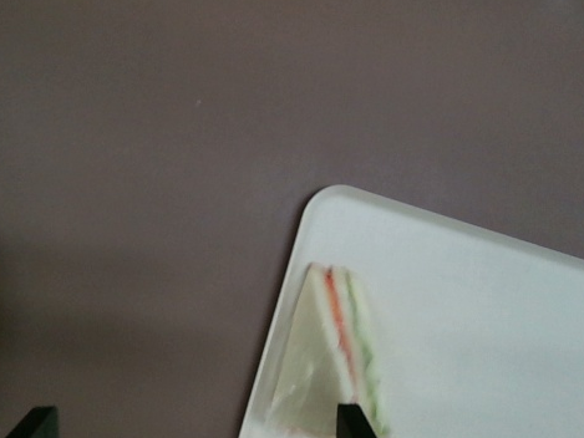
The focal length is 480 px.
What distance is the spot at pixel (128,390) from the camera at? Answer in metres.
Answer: From the viewpoint of this photo, the spot at pixel (128,390) is 0.394 metres away.
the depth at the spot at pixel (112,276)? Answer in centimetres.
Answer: Looking through the camera, the spot at pixel (112,276) is about 39.4 centimetres away.
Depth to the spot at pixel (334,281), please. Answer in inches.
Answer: In this image, the depth of the spot at pixel (334,281) is roughly 17.0 inches.
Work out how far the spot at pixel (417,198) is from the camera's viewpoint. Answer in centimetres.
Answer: The distance between the lens and the spot at pixel (417,198) is 45.3 centimetres.
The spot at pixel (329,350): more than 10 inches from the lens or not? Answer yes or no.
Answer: Yes
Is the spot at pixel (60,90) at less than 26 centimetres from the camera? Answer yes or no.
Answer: No
